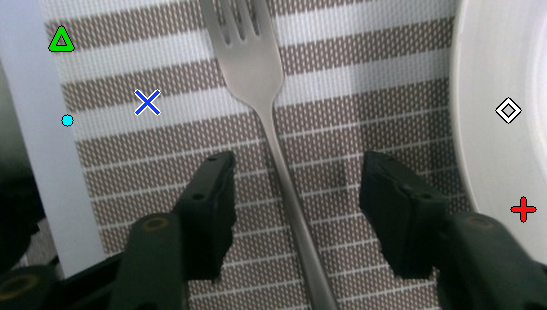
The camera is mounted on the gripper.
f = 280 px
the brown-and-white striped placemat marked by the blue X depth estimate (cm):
11.0
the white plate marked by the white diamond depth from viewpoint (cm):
8.7
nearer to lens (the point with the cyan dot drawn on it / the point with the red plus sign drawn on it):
point with the red plus sign drawn on it
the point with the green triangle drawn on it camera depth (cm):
10.5
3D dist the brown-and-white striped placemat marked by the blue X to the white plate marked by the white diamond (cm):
12.6
